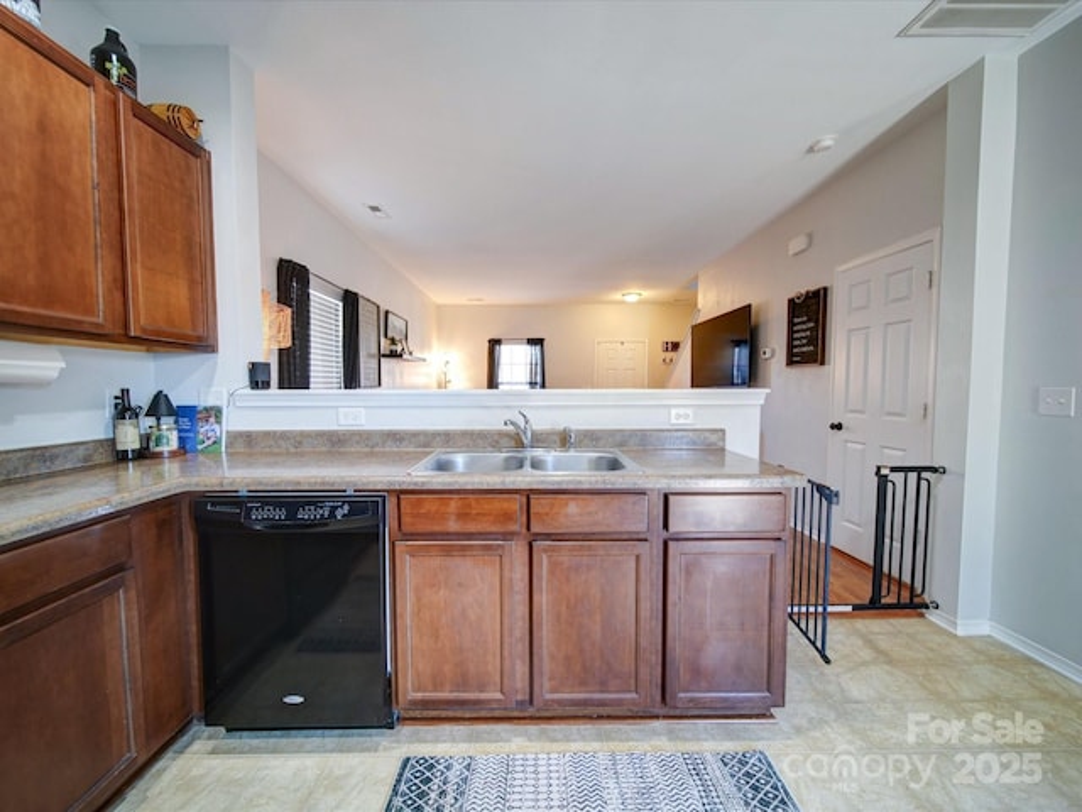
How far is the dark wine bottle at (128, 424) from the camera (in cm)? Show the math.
Edges: (124, 387), (128, 461)
Physical span ≈ 29.6 cm
Span in pixels = √((128 - 124)² + (461 - 387)²) = 74 px
Focal length ≈ 440 px
Depth = focal length × physical span / span in pixels = 440 × 29.6 / 74 = 176.0 cm
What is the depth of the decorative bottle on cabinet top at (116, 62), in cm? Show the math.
Edges: (90, 50), (137, 84)
Physical span ≈ 20.1 cm
Span in pixels = √((137 - 90)² + (84 - 50)²) = 58 px
Depth = focal length × physical span / span in pixels = 440 × 20.1 / 58 = 152.5 cm
